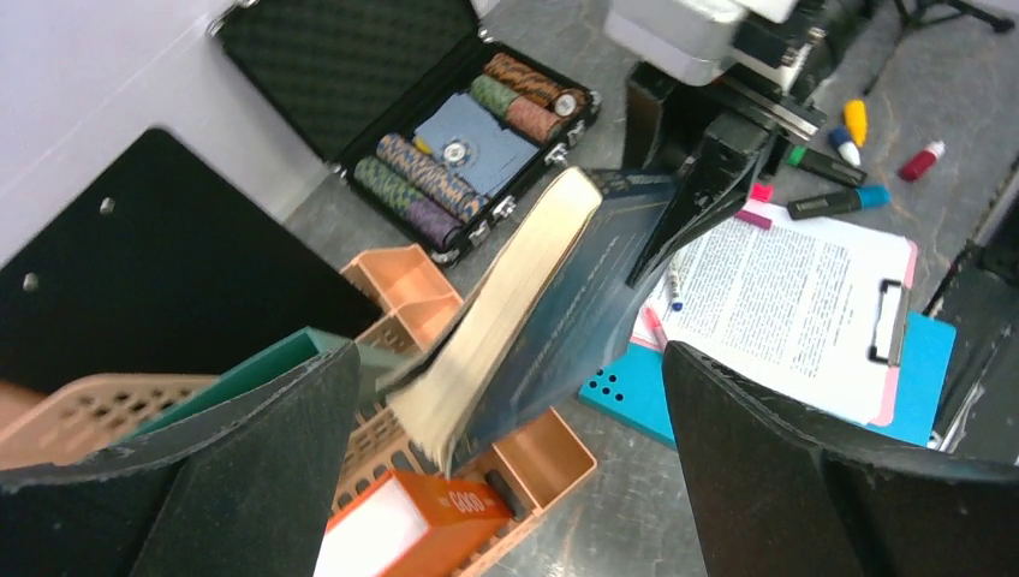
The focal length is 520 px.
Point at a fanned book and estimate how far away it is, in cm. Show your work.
Position in the image: (540, 327)
Edge pixels: (426, 455), (668, 173)
Size in the image = sqrt((668 - 426)^2 + (455 - 173)^2) = 372 px
Physical size: about 16.5 cm
Depth = focal length * physical size / size in the image = 520 * 16.5 / 372 = 23.1 cm
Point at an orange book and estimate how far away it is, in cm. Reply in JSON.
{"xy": [422, 519], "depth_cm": 27.5}
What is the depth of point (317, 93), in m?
0.635
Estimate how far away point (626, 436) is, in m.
0.535
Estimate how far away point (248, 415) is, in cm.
9.2
